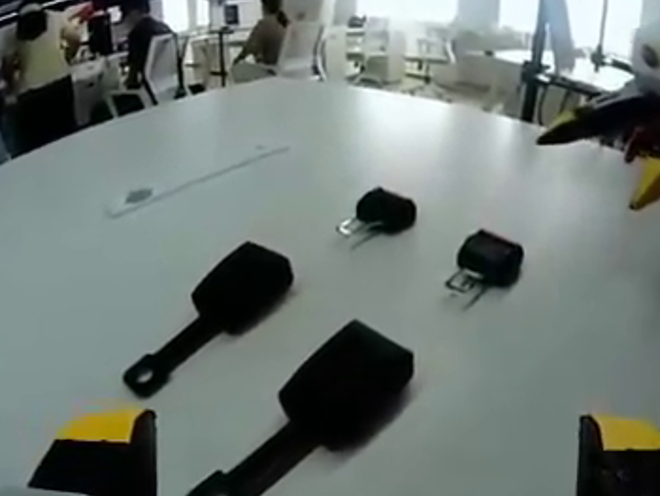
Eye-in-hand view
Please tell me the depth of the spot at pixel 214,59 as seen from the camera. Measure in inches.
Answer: 125.3 inches
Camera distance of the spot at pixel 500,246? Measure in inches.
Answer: 12.6 inches
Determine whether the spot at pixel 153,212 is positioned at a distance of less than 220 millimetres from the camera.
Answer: No
